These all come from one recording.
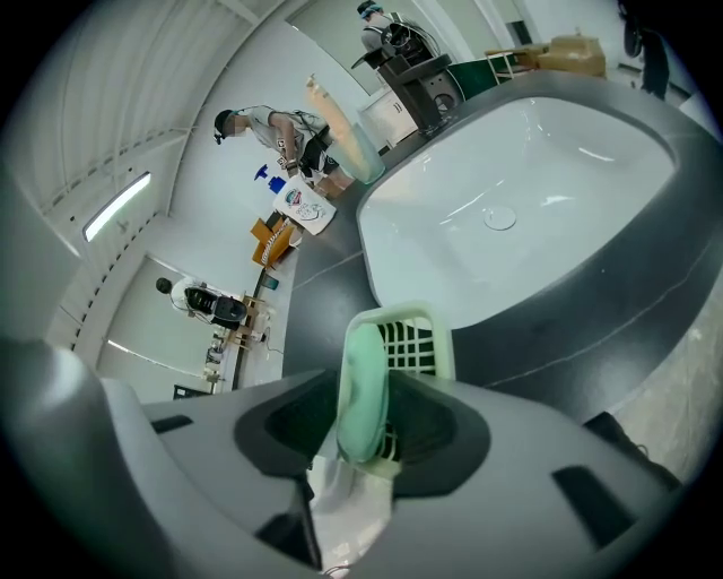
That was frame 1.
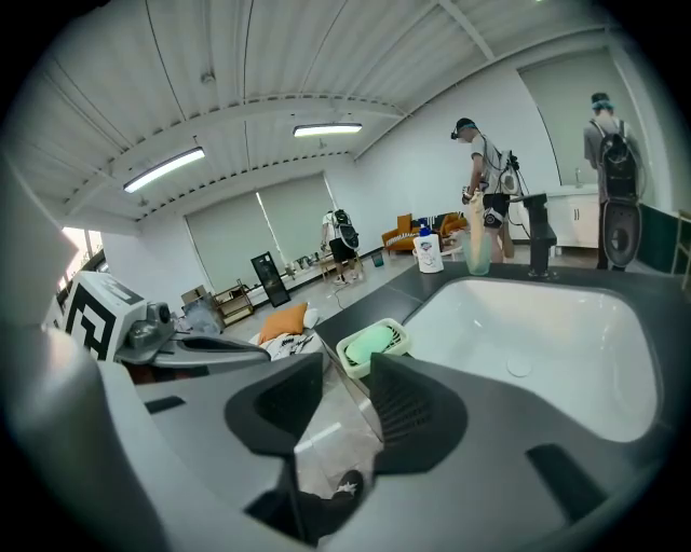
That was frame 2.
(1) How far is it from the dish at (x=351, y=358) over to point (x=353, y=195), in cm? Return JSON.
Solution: {"value_cm": 426.9}
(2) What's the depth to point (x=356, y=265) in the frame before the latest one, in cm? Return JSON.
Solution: {"value_cm": 21.8}
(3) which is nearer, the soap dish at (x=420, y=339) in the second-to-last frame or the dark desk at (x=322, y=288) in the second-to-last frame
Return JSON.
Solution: {"value": "soap dish"}
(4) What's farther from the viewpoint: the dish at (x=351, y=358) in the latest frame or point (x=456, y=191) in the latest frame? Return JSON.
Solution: {"value": "point (x=456, y=191) in the latest frame"}
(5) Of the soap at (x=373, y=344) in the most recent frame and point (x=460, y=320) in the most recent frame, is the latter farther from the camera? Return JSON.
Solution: {"value": true}
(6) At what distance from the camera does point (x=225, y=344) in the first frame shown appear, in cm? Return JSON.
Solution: {"value_cm": 237.1}
